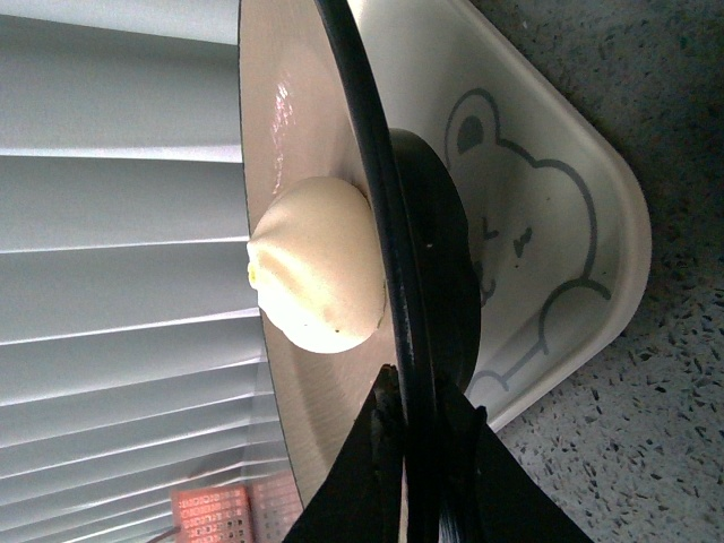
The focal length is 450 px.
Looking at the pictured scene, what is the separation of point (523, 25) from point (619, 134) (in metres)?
0.050

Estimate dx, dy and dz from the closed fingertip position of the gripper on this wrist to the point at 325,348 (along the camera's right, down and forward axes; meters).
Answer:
(-0.020, 0.002, 0.051)

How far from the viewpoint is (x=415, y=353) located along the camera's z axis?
0.245 feet

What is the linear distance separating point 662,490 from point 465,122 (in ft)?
0.402

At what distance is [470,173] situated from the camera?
0.160 meters

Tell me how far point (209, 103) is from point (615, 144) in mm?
343

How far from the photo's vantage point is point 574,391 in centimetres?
12.4

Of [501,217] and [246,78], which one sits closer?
[501,217]

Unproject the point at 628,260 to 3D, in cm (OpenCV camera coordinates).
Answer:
(5.9, -0.4, 10.0)

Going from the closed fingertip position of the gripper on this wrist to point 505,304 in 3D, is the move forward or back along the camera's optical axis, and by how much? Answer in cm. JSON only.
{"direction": "forward", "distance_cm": 4.4}

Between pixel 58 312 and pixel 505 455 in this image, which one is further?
pixel 58 312

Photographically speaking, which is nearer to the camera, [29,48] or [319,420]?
[319,420]

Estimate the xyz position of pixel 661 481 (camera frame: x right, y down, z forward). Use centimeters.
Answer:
(6.9, 4.7, 10.3)

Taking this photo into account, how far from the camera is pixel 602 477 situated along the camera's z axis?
118mm

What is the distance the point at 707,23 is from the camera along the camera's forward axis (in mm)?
88

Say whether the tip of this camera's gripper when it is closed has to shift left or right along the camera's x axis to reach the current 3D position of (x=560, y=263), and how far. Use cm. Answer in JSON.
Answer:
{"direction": "right", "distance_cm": 4.5}

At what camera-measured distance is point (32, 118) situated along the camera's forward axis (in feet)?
1.095

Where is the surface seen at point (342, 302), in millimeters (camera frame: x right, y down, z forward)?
(-6, 8, 141)

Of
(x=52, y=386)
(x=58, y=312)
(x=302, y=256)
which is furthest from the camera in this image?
(x=52, y=386)

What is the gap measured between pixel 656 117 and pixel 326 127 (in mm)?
117

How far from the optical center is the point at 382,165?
0.072 metres

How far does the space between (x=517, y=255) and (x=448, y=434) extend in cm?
7.7

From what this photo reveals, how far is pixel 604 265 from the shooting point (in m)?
0.106

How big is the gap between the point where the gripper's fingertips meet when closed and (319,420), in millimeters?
124

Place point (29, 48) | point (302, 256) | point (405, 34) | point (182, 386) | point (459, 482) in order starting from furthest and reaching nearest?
point (182, 386), point (29, 48), point (405, 34), point (302, 256), point (459, 482)

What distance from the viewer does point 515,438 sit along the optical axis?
148 mm

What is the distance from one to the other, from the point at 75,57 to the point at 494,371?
1.225 feet
